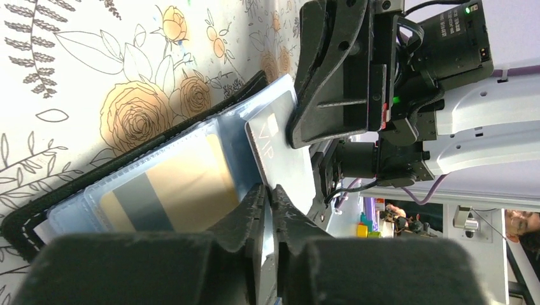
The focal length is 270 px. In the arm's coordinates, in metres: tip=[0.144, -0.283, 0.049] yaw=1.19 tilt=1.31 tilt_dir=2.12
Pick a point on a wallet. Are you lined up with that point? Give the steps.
Wallet: at (19, 223)
Where the gripper would land if it went straight down: (205, 186)
Error right in the picture ≈ -0.091 m
Error up in the picture ≈ -0.004 m
Picture right, in the arm's axes = (cos(yaw), sin(yaw)) = (cos(1.19), sin(1.19)) = (0.372, 0.928)
Picture up, in the arm's axes = (-sin(yaw), cos(yaw)) = (-0.928, 0.372)
Move = error right · picture right + error up · picture up = -0.091 · (0.372, 0.928) + (-0.004) · (-0.928, 0.372) = (-0.030, -0.086) m
New position = tip + move = (0.144, -0.283) + (-0.030, -0.086) = (0.114, -0.369) m
Distance to move = √((-0.030)² + (-0.086)²) = 0.091 m
Lined up (within 0.02 m)? 0.091 ≥ 0.02, so no
